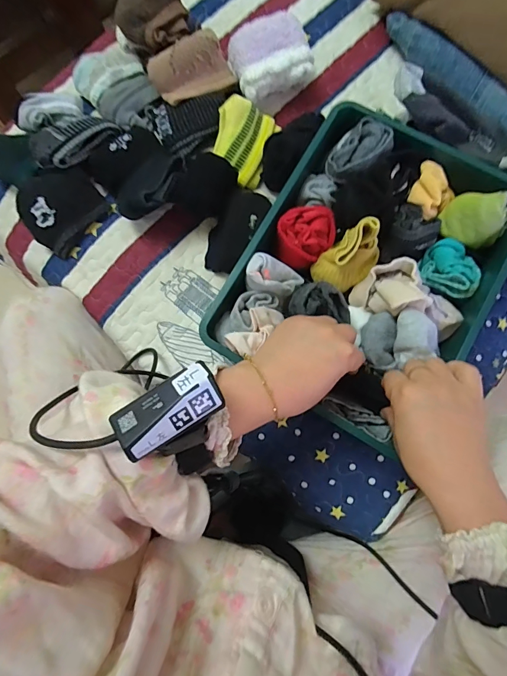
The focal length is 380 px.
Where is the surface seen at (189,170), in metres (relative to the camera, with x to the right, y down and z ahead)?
(-0.077, -0.203, 0.460)

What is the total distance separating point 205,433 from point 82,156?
0.386 m

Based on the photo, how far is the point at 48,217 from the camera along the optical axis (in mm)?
450

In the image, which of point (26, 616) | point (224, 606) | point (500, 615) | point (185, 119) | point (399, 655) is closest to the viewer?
point (26, 616)

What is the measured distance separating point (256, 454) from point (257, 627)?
0.175m

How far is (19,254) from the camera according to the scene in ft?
1.653

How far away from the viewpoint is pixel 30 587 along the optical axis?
0.628 feet

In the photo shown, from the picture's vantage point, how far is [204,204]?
469 millimetres

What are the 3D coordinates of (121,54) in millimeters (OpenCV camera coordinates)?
(-176, -378, 506)

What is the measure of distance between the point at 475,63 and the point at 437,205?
227mm

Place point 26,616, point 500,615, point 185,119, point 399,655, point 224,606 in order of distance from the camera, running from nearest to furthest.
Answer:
1. point 26,616
2. point 500,615
3. point 224,606
4. point 399,655
5. point 185,119

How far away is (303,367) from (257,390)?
0.041 metres

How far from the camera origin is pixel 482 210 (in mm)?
373

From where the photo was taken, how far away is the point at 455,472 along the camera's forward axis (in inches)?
10.85

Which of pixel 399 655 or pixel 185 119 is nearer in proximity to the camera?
pixel 399 655

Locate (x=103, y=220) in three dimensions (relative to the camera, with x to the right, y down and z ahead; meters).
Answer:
(-0.189, -0.147, 0.477)

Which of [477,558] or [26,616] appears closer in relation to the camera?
[26,616]

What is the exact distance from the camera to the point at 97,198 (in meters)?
0.467

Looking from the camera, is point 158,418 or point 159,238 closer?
point 158,418

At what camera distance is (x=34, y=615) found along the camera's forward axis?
191mm

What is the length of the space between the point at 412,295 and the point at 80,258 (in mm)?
393

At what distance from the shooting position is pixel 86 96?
503 millimetres

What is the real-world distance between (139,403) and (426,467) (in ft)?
0.708
